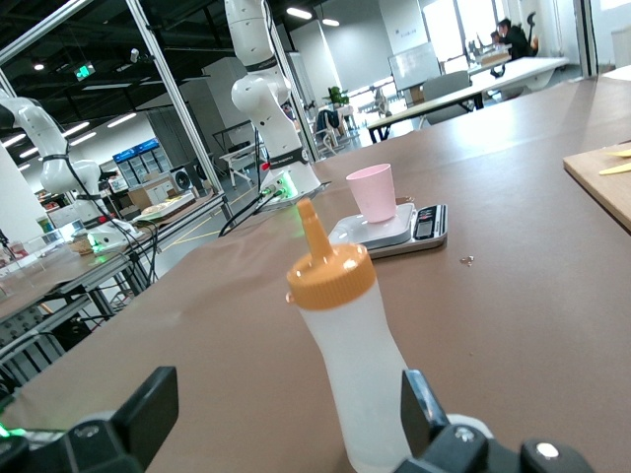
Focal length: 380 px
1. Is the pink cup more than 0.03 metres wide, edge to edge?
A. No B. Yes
B.
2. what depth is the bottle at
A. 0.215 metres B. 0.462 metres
A.
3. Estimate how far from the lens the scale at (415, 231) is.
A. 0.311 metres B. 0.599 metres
B.
